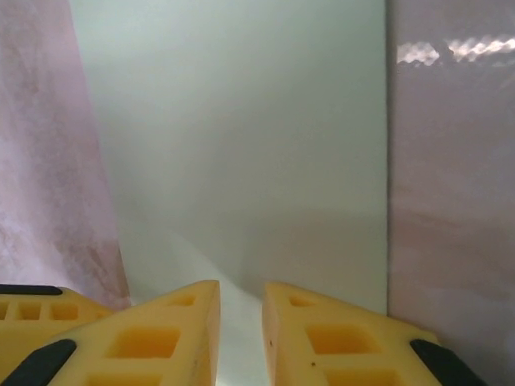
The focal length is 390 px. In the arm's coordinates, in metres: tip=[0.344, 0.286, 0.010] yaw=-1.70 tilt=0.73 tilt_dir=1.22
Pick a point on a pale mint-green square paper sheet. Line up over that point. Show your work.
Pale mint-green square paper sheet: pixel (230, 21)
Spot straight below the gripper: (251, 294)
Error right in the picture ≈ -0.003 m
Error up in the picture ≈ 0.063 m
Picture right, in the arm's axes = (cos(yaw), sin(yaw)) = (cos(-1.70), sin(-1.70)) = (-0.129, -0.992)
Picture up, in the arm's axes = (-sin(yaw), cos(yaw)) = (0.992, -0.129)
Move = error right × picture right + error up × picture up = -0.003 × (-0.129, -0.992) + 0.063 × (0.992, -0.129) = (0.063, -0.005) m
Goal = tip + move = (0.344, 0.286) + (0.063, -0.005) = (0.407, 0.281) m
Length of the move = √(0.063² + (-0.005)²) = 0.063 m
Lined up to begin with (within 0.02 m)? 0.063 ≥ 0.02, so no
